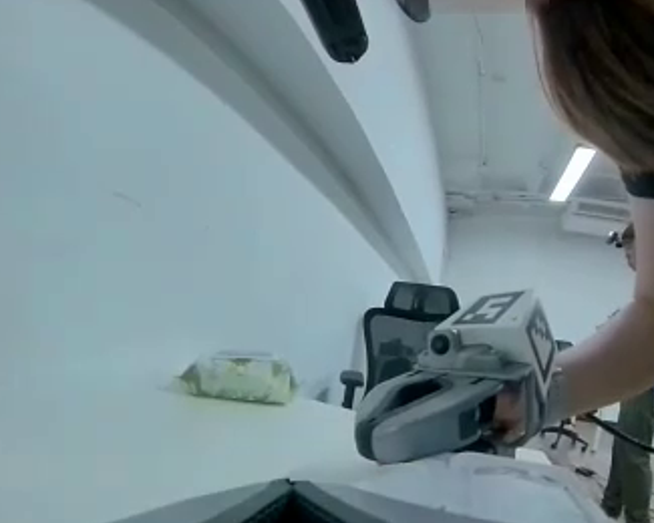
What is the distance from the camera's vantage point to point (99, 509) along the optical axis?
107mm

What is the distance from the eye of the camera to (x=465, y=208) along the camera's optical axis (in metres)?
4.65

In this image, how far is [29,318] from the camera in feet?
0.89

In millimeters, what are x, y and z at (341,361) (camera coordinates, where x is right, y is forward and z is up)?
(67, 1274, -431)

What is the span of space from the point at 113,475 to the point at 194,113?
617 millimetres

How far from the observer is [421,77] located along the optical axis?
2401mm

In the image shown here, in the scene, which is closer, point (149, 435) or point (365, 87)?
point (149, 435)

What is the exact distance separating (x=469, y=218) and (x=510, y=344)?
4954mm

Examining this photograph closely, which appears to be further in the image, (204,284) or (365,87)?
(365,87)

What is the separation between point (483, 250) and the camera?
4366mm

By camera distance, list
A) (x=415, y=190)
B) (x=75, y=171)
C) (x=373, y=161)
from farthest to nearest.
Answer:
(x=415, y=190), (x=373, y=161), (x=75, y=171)

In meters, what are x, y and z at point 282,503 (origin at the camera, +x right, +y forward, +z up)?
(-0.013, 0.080, -0.080)

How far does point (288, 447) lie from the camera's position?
10.40 inches

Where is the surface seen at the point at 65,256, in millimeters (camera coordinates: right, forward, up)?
(-349, 329, 23)

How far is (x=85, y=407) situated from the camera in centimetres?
25.3

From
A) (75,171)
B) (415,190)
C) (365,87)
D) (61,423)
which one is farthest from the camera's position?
(415,190)

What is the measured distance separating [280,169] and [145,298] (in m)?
0.54

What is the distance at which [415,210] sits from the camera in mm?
1896

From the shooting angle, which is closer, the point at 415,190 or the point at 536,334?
the point at 536,334

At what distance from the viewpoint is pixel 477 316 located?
9.73 inches

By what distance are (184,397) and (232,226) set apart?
1.310 feet

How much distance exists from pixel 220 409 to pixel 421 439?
28.5cm

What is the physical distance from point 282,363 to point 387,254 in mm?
1653
